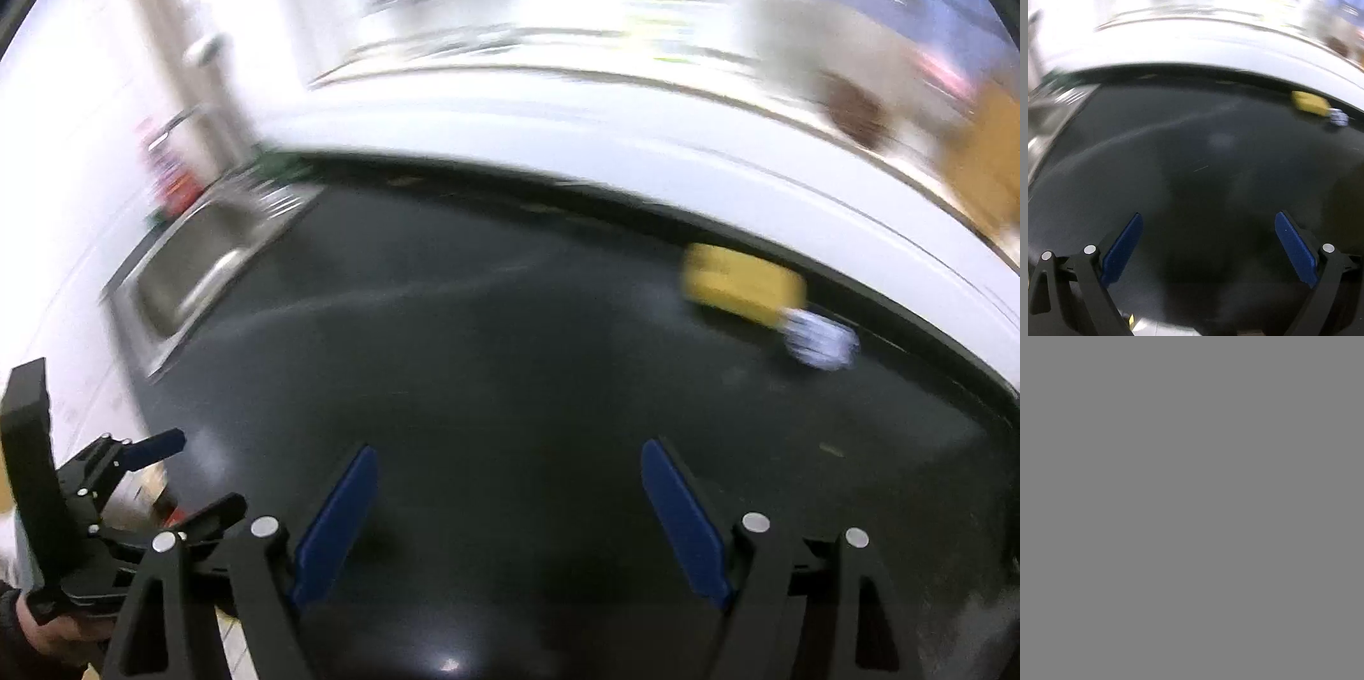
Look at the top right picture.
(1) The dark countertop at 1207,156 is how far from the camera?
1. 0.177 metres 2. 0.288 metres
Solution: 2
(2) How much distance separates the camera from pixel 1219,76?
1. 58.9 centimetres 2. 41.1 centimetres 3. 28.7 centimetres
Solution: 2
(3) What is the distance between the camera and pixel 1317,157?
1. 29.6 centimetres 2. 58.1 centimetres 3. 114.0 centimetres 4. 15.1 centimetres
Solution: 1
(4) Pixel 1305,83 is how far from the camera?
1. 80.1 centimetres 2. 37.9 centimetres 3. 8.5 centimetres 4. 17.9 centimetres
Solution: 2
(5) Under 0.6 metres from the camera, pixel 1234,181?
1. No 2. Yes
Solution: 2
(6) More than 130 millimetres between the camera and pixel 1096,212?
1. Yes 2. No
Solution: 1
